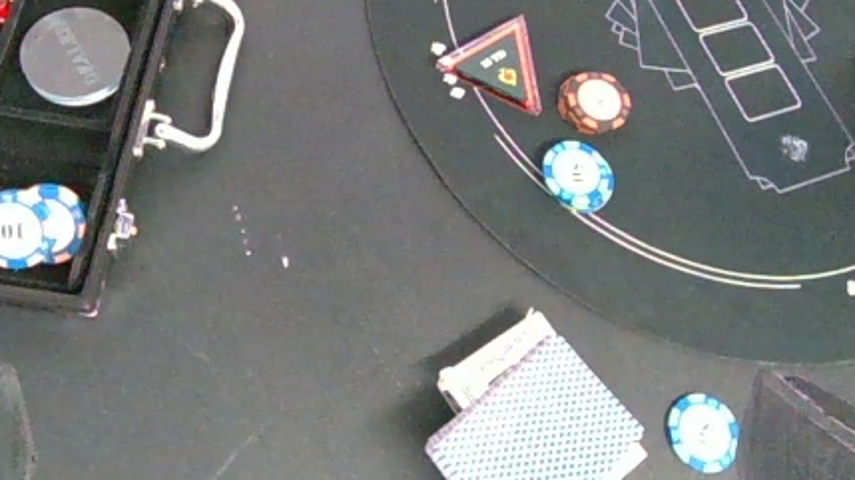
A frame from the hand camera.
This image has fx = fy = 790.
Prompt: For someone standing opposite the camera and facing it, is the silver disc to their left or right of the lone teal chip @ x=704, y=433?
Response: right

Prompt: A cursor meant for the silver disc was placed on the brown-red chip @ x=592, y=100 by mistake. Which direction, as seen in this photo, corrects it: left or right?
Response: left

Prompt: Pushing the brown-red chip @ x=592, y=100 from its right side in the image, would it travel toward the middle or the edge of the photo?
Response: the middle

